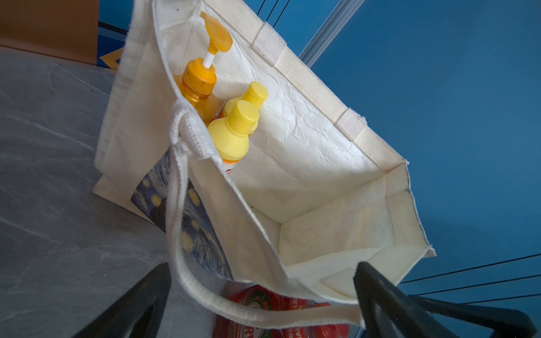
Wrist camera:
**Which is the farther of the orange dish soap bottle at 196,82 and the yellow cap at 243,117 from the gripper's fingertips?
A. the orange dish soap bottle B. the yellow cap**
A

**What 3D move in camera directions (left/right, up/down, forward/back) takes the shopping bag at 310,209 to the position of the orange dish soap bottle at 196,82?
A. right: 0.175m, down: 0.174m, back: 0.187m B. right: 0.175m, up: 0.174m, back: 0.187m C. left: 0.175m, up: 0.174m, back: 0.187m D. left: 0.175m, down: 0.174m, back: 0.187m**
C

